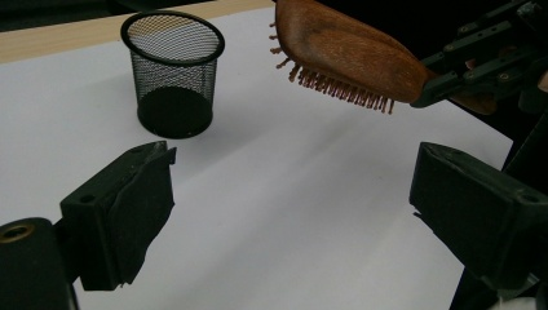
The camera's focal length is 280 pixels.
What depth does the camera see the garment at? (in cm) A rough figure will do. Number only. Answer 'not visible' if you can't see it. not visible
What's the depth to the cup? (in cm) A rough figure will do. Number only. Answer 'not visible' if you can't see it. 24
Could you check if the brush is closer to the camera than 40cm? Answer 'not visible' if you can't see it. Yes
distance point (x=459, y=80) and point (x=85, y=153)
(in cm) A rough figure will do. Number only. 34
